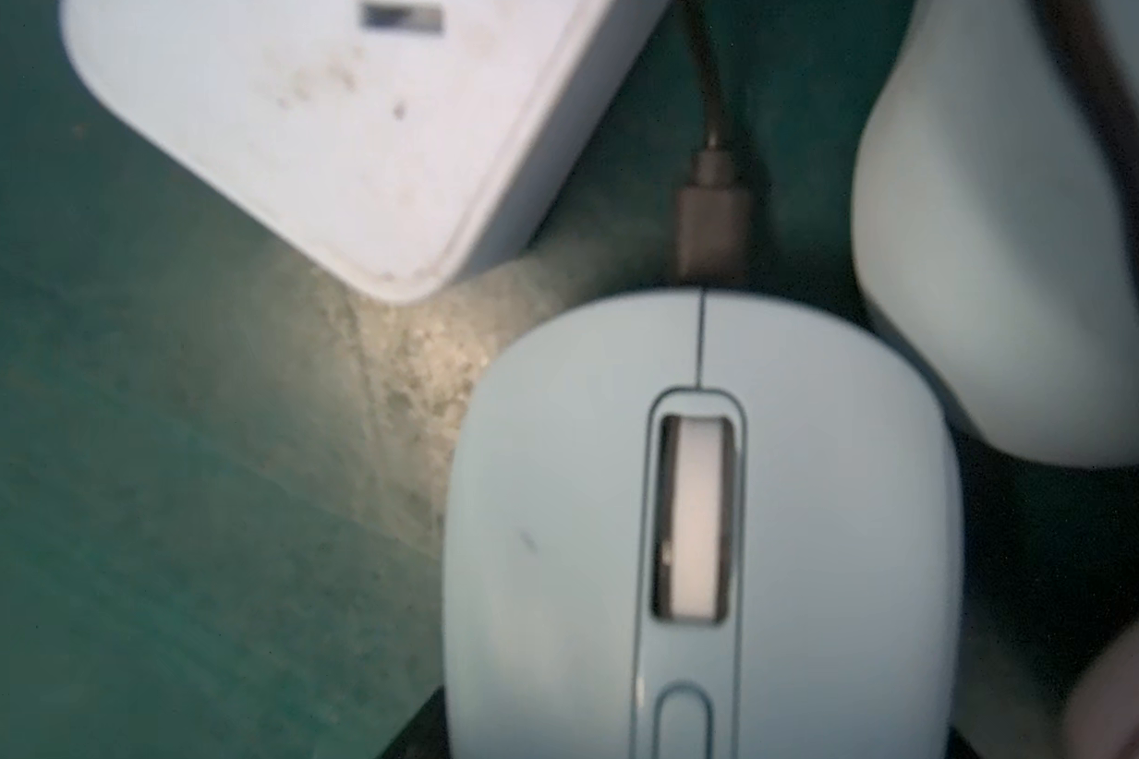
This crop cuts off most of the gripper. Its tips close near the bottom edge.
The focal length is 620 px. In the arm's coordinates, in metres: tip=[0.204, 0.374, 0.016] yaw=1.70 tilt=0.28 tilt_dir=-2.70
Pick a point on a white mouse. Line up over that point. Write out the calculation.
White mouse: pixel (1000, 288)
Going straight down, the gripper lands at: (665, 712)
Error right in the picture ≈ 0.034 m
Error up in the picture ≈ 0.065 m
Picture right, in the arm's axes = (cos(yaw), sin(yaw)) = (cos(1.70), sin(1.70)) = (-0.129, 0.992)
Picture up, in the arm's axes = (-sin(yaw), cos(yaw)) = (-0.992, -0.129)
Move = error right × picture right + error up × picture up = 0.034 × (-0.129, 0.992) + 0.065 × (-0.992, -0.129) = (-0.069, 0.025) m
New position = tip + move = (0.204, 0.374) + (-0.069, 0.025) = (0.135, 0.399) m
Length of the move = √((-0.069)² + 0.025²) = 0.073 m
Lined up already (within 0.02 m)? 0.073 ≥ 0.02, so no
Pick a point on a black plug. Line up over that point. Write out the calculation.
Black plug: pixel (710, 217)
Going straight down, the gripper lands at: (665, 712)
Error right in the picture ≈ 0.005 m
Error up in the picture ≈ 0.072 m
Picture right, in the arm's axes = (cos(yaw), sin(yaw)) = (cos(1.70), sin(1.70)) = (-0.129, 0.992)
Picture up, in the arm's axes = (-sin(yaw), cos(yaw)) = (-0.992, -0.129)
Move = error right × picture right + error up × picture up = 0.005 × (-0.129, 0.992) + 0.072 × (-0.992, -0.129) = (-0.072, -0.004) m
New position = tip + move = (0.204, 0.374) + (-0.072, -0.004) = (0.132, 0.370) m
Length of the move = √((-0.072)² + (-0.004)²) = 0.072 m
Lined up already (within 0.02 m)? 0.072 ≥ 0.02, so no
